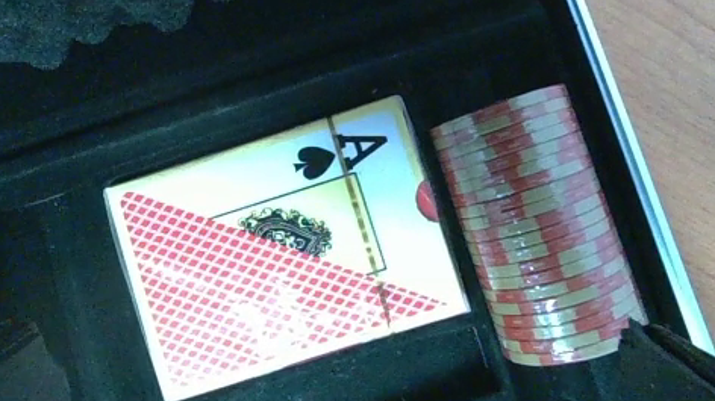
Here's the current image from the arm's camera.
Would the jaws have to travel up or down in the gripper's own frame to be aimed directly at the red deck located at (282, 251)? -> Down.
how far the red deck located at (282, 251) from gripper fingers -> 7.4 centimeters.
